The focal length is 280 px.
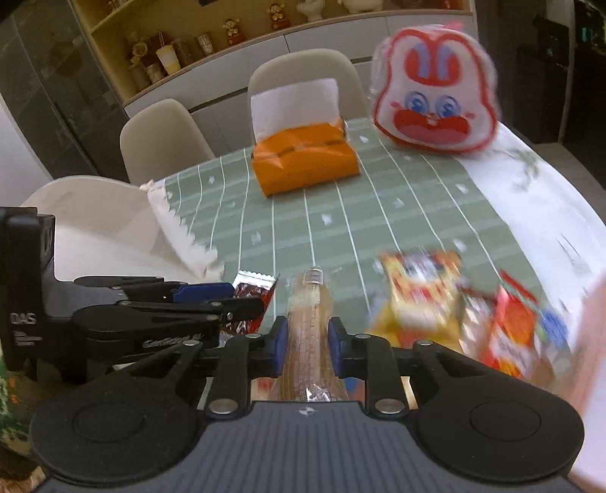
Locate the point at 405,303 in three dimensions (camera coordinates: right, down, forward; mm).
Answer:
(81, 38, 223)

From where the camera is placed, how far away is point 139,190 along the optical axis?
0.562 m

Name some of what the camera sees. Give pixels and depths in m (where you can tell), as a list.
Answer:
- rabbit-face bag (435,110): 0.344 m
- clear wrapper (310,326)
- brown snack (250,294)
- orange tissue box (303,163): 0.394 m

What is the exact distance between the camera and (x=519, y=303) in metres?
0.210

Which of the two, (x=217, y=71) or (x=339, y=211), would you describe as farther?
(x=217, y=71)

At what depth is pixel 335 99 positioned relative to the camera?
0.371 metres

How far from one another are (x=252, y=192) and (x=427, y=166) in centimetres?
28.8

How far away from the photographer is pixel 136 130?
1.024 meters

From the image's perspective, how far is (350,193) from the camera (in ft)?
1.298

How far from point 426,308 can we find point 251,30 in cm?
142.3

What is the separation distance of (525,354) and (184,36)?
1649 millimetres

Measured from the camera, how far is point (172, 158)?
43.30 inches

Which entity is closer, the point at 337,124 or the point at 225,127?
the point at 337,124

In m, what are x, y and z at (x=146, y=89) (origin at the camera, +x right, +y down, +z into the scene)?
(-0.774, -0.804, 1.032)

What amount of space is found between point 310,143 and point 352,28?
2.952 feet

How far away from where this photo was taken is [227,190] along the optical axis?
0.498m

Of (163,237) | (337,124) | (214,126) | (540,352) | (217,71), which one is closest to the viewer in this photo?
(540,352)

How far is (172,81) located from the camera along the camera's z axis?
100.1cm
